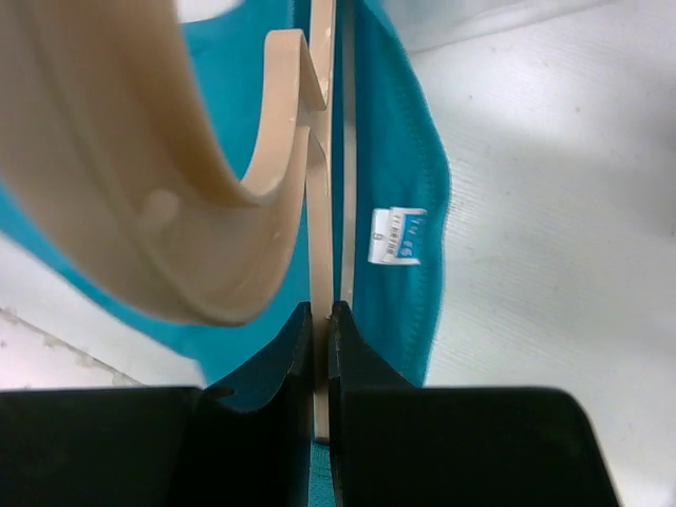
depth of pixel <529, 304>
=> 34.4 centimeters.
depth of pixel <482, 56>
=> 35.1 centimeters.
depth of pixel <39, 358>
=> 38.9 centimeters.
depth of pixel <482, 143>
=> 35.0 centimeters.
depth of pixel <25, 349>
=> 39.1 centimeters.
